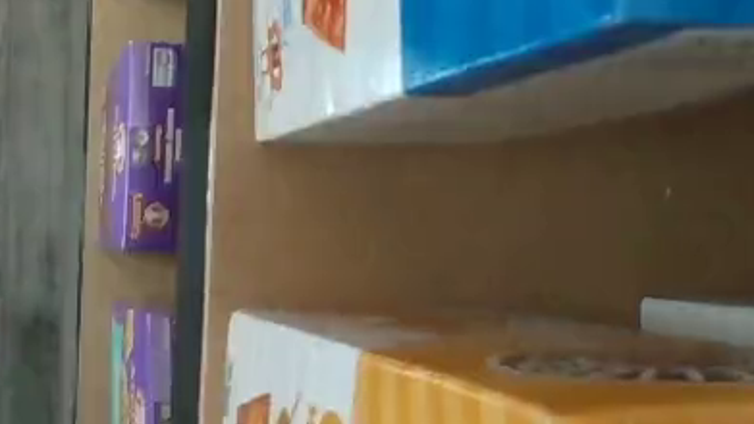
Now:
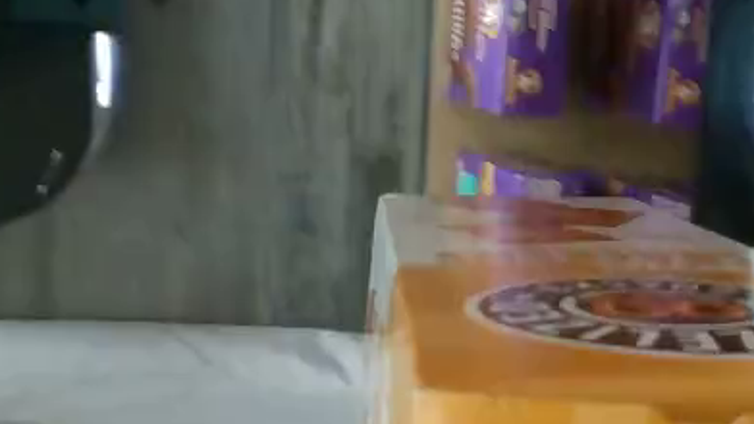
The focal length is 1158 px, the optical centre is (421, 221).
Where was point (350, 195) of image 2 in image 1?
[0, 358]
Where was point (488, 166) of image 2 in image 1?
[131, 313]
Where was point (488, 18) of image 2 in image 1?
[118, 154]
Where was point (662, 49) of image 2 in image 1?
hidden
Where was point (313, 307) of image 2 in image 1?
out of view
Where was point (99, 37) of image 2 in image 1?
out of view
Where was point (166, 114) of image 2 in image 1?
out of view
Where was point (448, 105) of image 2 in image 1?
[103, 255]
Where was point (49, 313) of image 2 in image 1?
out of view
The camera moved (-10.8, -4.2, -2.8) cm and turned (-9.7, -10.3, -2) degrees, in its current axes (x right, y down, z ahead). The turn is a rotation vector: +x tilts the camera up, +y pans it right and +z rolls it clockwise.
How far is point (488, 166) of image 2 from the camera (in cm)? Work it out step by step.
Same point in image 1: (131, 313)
Lens distortion: small
Without the rotation = (131, 313) rotated by (9.7, 10.3, 2) degrees = (346, 110)
Shift in x = 346 - 488 = -142 px
Pixels from centre = 346 - 421 = -75 px
Depth = (focal length * move right - pixels from centre * move ahead) / shift = (1158 * (-10.8) - (-75) * (-2.8)) / (-142) = (-12506.4 - 210) / (-142) = -12716.4 / (-142) = 89.6 cm
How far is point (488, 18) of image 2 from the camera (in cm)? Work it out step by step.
Same point in image 1: (118, 154)
Lens distortion: small
Without the rotation = (118, 154) rotated by (9.7, 10.3, 2) degrees = (334, -49)
Shift in x = 334 - 488 = -154 px
Pixels from centre = 334 - 421 = -87 px
Depth = (focal length * move right - pixels from centre * move ahead) / shift = (1158 * (-10.8) - (-87) * (-2.8)) / (-154) = (-12506.4 - 243.6) / (-154) = -12750 / (-154) = 82.8 cm
